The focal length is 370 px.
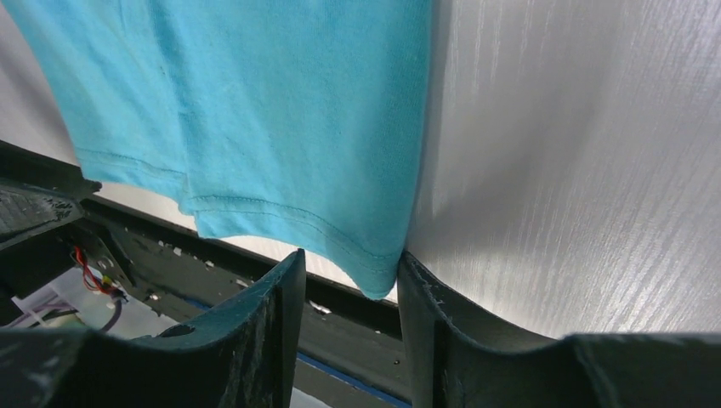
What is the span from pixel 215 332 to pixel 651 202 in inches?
4.14

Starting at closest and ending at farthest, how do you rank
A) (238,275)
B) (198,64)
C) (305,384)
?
(198,64)
(238,275)
(305,384)

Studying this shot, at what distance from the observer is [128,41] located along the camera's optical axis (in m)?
0.147

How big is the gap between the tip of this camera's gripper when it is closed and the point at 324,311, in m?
0.069

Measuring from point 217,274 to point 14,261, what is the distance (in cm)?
21.7

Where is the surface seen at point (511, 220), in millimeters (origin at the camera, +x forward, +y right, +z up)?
(114, 47, -4)

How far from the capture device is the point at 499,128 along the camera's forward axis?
99 millimetres

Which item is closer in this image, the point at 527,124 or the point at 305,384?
the point at 527,124

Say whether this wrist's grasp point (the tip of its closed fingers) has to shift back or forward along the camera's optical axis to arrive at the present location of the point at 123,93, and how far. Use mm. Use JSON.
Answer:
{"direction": "forward", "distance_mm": 24}

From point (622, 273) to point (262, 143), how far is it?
128 mm

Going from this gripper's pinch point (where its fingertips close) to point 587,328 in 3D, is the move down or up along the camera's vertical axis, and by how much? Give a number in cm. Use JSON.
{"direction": "down", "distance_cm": 2.1}

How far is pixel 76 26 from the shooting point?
0.161m

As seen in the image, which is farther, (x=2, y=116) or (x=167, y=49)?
(x=2, y=116)

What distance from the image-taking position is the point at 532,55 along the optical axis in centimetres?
8.5

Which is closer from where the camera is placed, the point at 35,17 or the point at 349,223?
the point at 349,223

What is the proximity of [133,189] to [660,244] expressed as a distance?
276 millimetres

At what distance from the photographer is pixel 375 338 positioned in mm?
192

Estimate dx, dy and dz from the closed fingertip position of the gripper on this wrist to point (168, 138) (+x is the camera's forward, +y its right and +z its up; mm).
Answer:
(27, -88, 53)

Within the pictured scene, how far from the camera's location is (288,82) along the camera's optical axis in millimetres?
120

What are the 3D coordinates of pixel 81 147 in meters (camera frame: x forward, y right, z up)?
(0.208, -0.160, 0.034)

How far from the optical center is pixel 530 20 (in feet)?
0.267

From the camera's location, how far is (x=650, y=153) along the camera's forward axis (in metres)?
0.085

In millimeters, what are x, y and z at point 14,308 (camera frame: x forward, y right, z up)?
(320, -305, -89)

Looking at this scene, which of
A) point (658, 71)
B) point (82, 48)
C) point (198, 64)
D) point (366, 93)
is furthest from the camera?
point (82, 48)

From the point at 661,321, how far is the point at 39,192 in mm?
281

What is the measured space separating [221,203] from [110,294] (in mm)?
337

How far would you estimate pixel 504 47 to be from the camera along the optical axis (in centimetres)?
8.7
